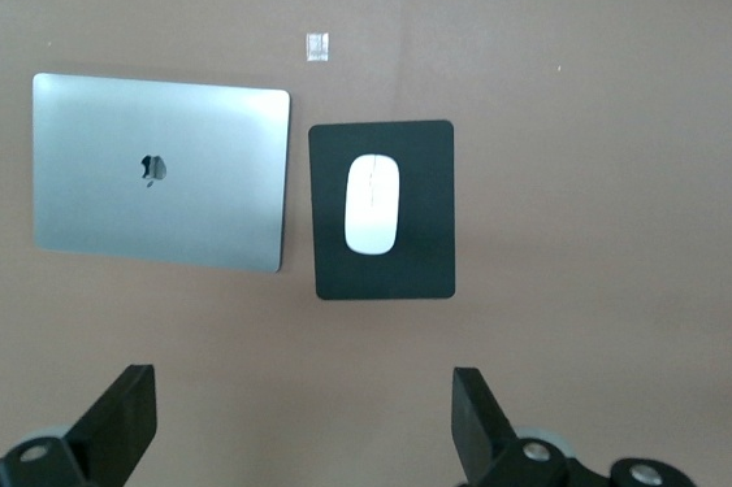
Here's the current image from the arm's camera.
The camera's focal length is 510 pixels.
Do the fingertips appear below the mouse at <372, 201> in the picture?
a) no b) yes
b)
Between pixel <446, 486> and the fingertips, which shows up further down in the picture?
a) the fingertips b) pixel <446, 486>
b)
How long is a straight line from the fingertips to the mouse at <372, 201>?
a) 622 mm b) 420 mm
b)
